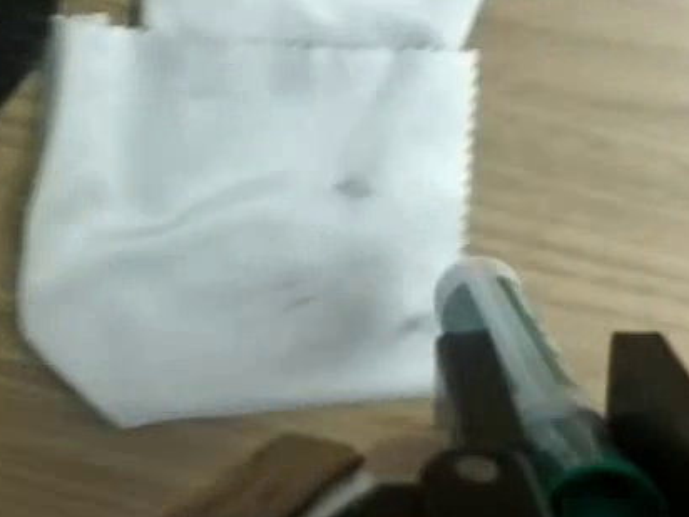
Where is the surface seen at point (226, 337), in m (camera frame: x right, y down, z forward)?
(-0.029, 0.019, 0.297)

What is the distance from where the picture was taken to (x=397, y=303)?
296mm

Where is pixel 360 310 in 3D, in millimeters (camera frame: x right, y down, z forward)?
(4, 13, 297)

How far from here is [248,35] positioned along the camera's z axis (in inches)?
11.27

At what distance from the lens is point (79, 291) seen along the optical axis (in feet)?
0.96

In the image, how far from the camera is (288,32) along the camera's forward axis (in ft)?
0.94

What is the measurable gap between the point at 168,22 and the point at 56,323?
7.7cm

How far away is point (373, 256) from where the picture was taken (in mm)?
294

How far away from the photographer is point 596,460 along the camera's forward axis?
129mm

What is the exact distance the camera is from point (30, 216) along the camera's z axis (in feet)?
0.98

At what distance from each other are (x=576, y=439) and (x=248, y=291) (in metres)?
0.17

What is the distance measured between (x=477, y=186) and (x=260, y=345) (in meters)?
0.07

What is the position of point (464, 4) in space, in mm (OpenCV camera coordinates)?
(28, -59, 288)

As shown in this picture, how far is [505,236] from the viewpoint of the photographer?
0.29 meters

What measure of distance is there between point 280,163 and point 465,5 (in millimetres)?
57

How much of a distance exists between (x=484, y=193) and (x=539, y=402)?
0.15 m

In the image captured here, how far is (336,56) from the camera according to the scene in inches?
11.33

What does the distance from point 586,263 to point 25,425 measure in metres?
0.15
